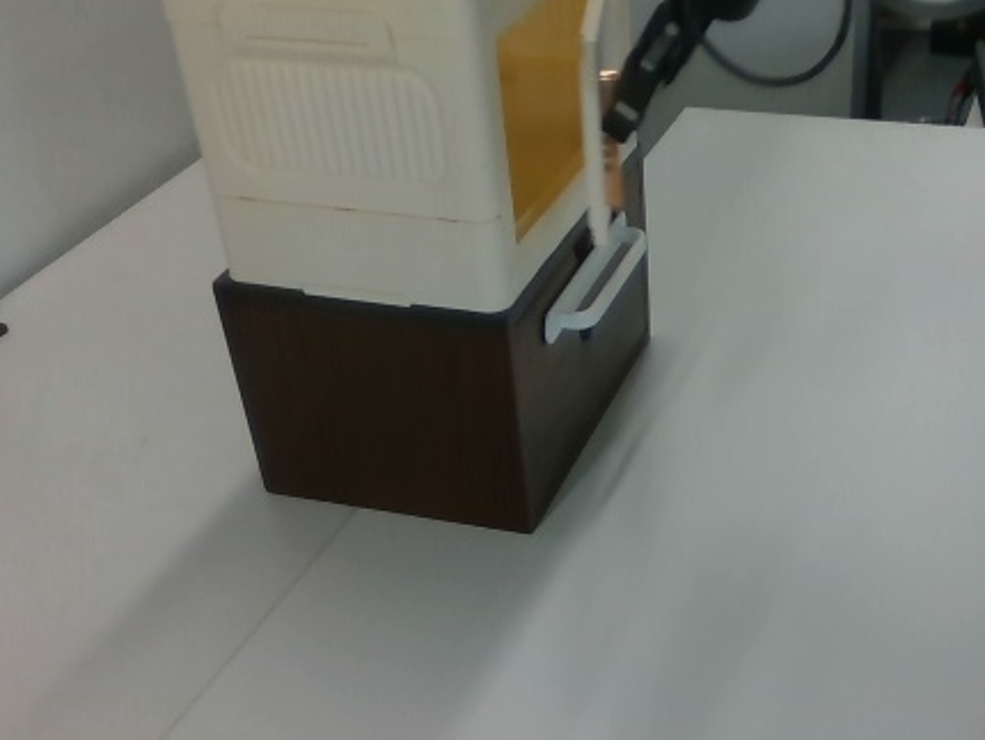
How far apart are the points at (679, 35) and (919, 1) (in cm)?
19.4
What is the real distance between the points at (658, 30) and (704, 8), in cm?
3.4
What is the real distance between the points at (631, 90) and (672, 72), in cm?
3.1
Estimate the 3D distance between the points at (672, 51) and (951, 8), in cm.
21.5
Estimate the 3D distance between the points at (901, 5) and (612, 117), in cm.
26.8
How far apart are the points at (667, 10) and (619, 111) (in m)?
0.096
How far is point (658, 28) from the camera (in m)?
0.915
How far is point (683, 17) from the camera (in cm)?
90.7
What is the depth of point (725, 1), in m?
0.895
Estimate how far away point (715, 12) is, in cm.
90.2
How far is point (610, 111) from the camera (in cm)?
100.0
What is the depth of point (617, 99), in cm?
99.2
